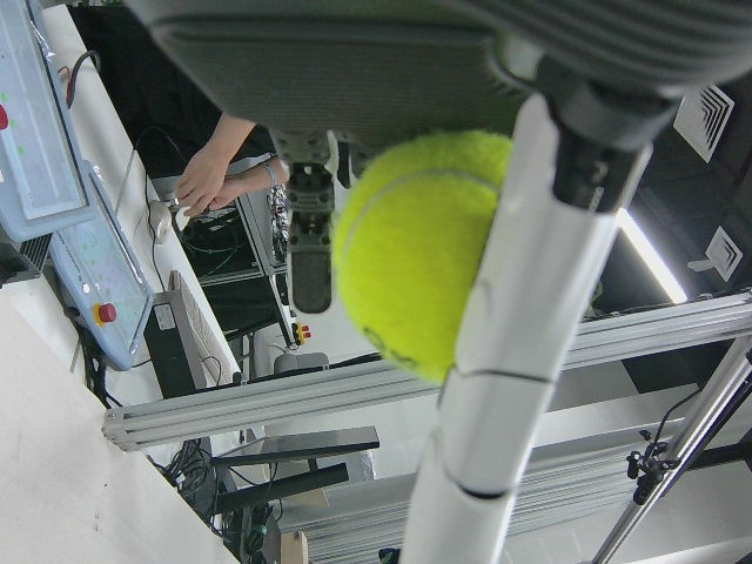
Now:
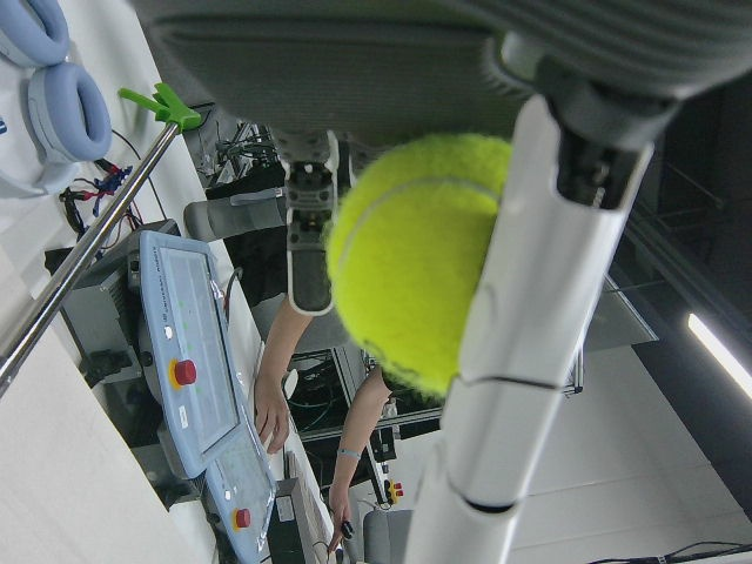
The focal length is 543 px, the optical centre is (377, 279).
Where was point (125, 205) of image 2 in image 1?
out of view
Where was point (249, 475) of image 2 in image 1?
[117, 275]
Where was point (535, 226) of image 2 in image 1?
moved
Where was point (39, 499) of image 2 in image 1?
out of view
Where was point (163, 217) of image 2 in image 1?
out of view
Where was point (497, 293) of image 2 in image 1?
moved
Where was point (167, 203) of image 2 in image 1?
out of view
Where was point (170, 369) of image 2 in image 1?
out of view
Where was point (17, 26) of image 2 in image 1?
out of view
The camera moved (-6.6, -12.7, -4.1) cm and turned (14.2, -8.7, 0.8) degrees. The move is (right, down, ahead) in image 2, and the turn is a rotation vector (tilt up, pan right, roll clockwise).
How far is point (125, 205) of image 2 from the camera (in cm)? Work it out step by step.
In image 1: out of view, so can't triangulate
Estimated depth ≈ 60.6 cm
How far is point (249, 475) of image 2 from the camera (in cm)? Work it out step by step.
In image 1: (117, 275)
Lens distortion: small
Without the rotation = (117, 275) rotated by (-14.2, 8.7, -0.8) degrees = (207, 412)
Disparity in y = 412 - 475 = -63 px
Pixels from centre = 412 - 279 = 133 px
Depth = (focal length · move down - pixels from centre · move ahead) / disparity = (543 · (-12.7) - 133 · (-4.1)) / (-63) = (-6896.1 - (-545.3)) / (-63) = -6350.8 / (-63) = 100.8 cm
